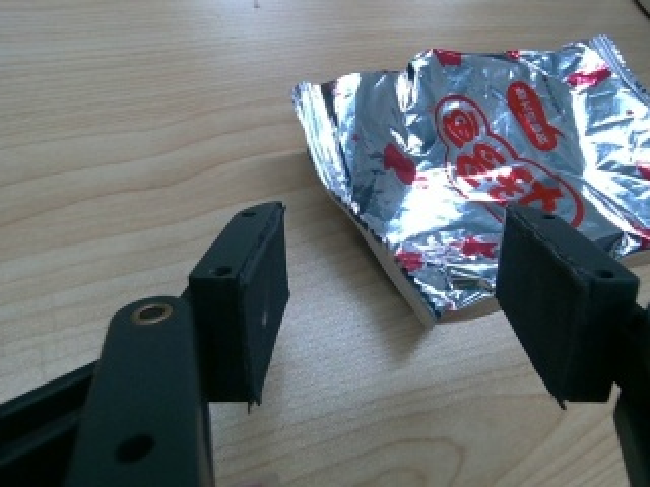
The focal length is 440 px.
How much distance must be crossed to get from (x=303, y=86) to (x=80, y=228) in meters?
0.084

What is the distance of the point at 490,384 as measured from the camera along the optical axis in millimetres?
131

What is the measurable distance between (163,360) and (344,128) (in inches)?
4.04

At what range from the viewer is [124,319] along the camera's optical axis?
7.4 cm

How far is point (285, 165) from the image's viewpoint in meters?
0.166

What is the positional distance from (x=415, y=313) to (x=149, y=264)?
3.32 inches

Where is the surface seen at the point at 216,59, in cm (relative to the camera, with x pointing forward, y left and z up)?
(19.2, 4.6, 7.8)

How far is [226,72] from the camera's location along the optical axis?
18.9 cm

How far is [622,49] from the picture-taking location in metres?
0.239

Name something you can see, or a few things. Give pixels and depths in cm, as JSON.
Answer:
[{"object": "packet", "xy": [502, 173], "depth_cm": 16.4}]

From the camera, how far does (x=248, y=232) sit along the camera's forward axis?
0.302ft

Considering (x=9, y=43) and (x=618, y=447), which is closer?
(x=618, y=447)

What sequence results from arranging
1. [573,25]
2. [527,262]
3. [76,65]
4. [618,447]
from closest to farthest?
[527,262]
[618,447]
[76,65]
[573,25]

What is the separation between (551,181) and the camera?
16.5 cm

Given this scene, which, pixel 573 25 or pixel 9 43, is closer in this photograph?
pixel 9 43

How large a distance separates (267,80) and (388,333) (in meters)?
0.119

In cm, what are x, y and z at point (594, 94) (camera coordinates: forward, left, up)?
(18.0, -11.7, 6.5)

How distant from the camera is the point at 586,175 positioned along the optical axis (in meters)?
0.170
